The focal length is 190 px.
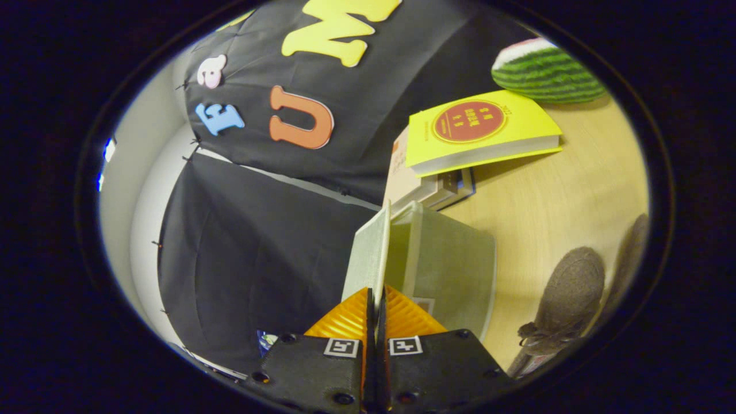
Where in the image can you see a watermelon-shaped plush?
(543, 72)

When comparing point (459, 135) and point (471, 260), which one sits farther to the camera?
point (459, 135)

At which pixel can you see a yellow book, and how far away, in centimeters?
[483, 131], 22.8 centimeters

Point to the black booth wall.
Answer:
(259, 259)

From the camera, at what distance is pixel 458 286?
0.578 ft

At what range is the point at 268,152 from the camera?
819 mm

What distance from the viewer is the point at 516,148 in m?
0.201

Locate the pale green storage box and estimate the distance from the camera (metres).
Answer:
[448,264], 0.180 metres

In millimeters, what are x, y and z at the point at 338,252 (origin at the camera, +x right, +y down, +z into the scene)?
(-182, 258, 935)

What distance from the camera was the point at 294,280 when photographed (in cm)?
77.8

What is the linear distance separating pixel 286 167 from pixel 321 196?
0.923 ft

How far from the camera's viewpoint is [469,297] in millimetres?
180

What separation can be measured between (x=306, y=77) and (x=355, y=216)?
83.9 cm

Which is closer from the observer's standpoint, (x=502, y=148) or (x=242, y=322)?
(x=502, y=148)

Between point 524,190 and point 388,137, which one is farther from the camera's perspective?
point 388,137

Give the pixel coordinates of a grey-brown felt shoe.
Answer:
[566, 298]

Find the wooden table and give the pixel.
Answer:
[552,196]

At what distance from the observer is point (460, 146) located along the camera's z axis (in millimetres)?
249

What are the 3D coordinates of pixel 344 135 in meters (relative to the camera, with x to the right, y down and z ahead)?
(-0.112, -0.326, 0.656)

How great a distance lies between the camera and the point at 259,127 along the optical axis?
2.143ft

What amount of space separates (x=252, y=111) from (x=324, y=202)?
0.689 metres

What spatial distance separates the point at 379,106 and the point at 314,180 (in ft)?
2.056

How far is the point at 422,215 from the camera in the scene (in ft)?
0.609
